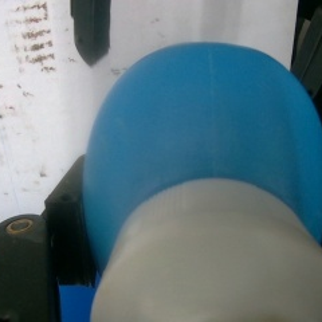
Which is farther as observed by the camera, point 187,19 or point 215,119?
point 187,19

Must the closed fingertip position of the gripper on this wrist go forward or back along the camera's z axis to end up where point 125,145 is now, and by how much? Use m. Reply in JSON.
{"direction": "back", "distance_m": 0.028}

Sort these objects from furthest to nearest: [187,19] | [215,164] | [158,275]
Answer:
[187,19]
[215,164]
[158,275]

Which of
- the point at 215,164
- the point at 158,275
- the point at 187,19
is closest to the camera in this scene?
the point at 158,275

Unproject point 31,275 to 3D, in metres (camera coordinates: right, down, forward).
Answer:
(-0.030, 0.027, 0.067)

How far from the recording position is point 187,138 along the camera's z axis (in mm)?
81

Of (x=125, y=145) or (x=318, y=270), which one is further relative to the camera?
(x=125, y=145)

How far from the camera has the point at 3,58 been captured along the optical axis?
0.288 m

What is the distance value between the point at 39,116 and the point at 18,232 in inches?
9.82

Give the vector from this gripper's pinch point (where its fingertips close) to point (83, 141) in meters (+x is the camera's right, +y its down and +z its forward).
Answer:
(-0.091, -0.028, 0.197)

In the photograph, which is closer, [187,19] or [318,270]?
[318,270]

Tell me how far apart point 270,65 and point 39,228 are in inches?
3.34

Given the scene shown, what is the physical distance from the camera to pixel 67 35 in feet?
0.901

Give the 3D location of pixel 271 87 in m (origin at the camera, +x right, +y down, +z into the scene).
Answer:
(0.033, -0.022, 0.087)

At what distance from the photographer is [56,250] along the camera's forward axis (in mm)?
94

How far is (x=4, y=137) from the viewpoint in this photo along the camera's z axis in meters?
0.319

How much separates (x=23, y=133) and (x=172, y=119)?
0.278 meters

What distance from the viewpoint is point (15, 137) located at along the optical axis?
0.318 meters

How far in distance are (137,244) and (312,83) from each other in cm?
11.6

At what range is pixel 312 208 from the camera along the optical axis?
3.39 inches

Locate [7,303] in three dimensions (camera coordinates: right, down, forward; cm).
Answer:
(-3.2, 3.0, 6.0)

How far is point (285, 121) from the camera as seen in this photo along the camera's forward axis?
0.085 meters

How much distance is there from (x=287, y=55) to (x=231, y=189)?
23.9 centimetres

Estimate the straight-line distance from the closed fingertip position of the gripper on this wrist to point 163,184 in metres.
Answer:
0.035

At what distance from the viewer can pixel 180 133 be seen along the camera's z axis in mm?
82

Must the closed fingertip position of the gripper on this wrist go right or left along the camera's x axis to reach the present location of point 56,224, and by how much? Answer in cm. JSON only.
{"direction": "left", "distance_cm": 4.2}

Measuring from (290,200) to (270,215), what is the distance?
0.075ft
